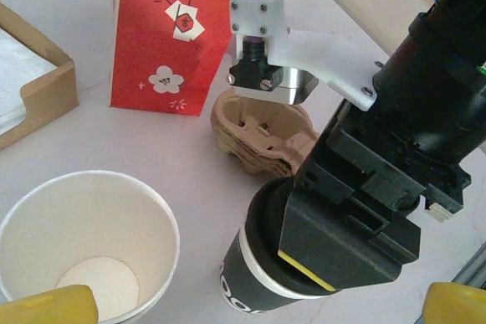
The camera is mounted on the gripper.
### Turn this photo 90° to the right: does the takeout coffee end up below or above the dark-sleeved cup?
Above

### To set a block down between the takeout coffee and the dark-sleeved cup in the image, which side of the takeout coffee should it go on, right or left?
Right

